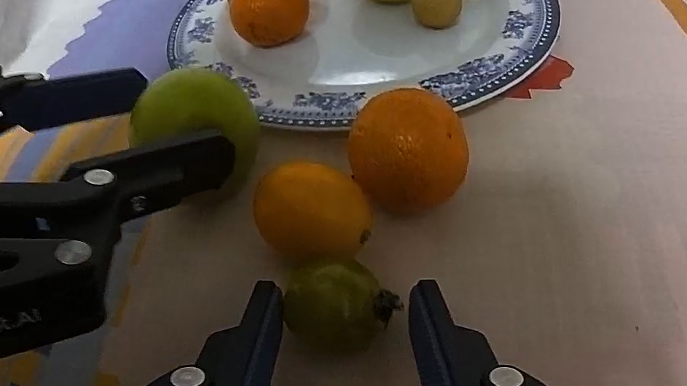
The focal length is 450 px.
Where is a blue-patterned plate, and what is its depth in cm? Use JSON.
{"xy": [528, 35], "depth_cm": 19.6}
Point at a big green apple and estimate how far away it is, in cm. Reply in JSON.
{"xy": [193, 115], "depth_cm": 14.1}
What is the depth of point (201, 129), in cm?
14.3
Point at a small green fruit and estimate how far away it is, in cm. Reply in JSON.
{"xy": [335, 304], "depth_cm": 11.4}
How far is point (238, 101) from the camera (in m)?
0.150
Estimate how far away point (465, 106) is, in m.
0.168
